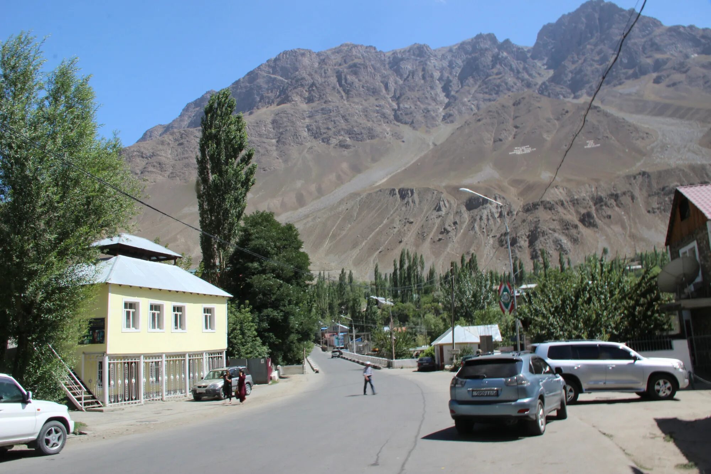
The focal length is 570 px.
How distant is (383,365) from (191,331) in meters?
32.3

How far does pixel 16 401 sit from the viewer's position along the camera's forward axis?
10641 mm

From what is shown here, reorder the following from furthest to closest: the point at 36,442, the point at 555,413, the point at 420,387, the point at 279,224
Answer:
1. the point at 279,224
2. the point at 420,387
3. the point at 555,413
4. the point at 36,442

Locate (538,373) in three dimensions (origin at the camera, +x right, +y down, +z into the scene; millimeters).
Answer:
(3659, 2738, 11352)

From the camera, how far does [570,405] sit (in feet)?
52.6

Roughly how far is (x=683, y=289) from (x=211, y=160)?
95.1ft

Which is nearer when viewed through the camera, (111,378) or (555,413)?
(555,413)

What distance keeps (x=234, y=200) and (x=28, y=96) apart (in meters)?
22.4

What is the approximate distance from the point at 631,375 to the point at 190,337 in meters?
20.7

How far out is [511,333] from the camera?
42.5 metres

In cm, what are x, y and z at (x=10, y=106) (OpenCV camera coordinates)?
(-945, -356, 1553)

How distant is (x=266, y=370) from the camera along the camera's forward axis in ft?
119

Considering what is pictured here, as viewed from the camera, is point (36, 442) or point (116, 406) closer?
point (36, 442)

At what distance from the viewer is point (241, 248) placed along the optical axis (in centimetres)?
3588

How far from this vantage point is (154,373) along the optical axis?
26.1 m

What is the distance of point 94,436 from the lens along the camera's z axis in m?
14.2

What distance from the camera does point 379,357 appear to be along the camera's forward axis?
218ft

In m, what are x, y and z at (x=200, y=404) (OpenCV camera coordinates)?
(-6.60, 7.14, 24.19)

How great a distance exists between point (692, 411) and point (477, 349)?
1361 inches

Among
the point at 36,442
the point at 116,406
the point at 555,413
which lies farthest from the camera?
the point at 116,406

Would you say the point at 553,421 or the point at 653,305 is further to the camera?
the point at 653,305

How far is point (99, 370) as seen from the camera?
23.5 m

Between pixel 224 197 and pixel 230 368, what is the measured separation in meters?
13.3
